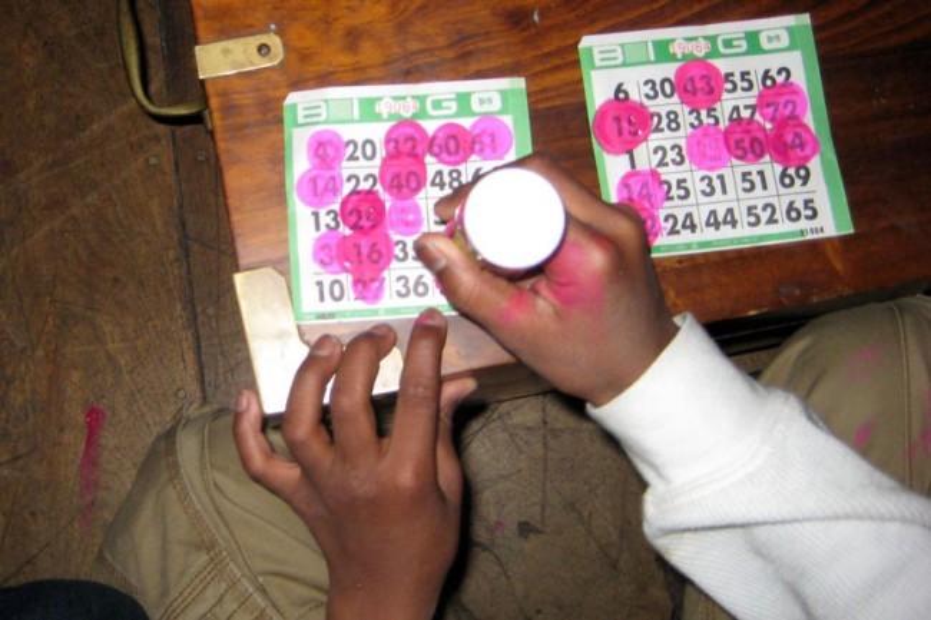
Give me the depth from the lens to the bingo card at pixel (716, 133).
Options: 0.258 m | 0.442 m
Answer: 0.442 m
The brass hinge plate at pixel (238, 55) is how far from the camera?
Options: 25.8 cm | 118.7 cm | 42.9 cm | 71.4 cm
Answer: 42.9 cm
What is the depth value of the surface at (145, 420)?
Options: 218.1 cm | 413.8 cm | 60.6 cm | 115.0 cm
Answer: 60.6 cm
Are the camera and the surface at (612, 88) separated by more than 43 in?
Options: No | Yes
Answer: No
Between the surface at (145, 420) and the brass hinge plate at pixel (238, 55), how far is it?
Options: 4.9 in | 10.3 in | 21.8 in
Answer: 10.3 in
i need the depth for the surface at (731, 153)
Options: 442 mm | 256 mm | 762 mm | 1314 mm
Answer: 442 mm
